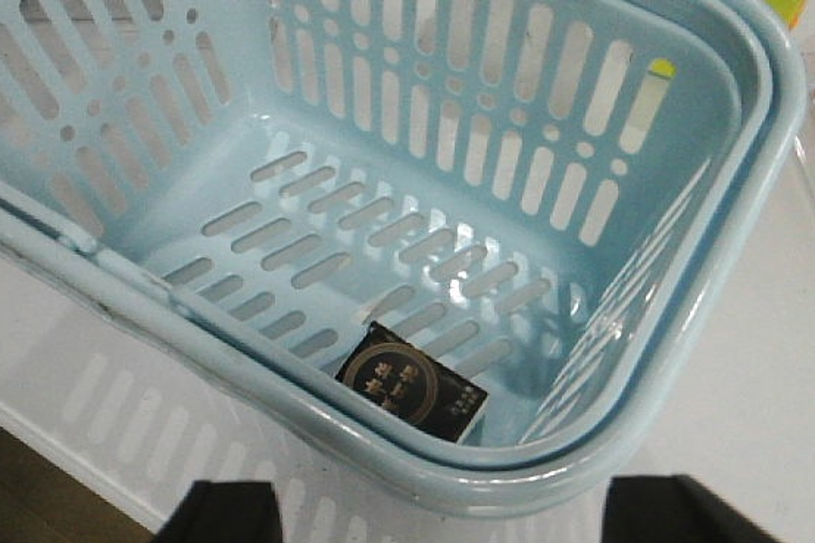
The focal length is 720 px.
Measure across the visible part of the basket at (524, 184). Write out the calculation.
Physical span ≈ 21.9 cm
Edge pixels: (24, 257), (733, 257)
Span in the image = 733 - 24 = 709 px
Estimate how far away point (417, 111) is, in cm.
40.5
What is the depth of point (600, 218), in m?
0.390
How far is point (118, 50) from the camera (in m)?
0.360
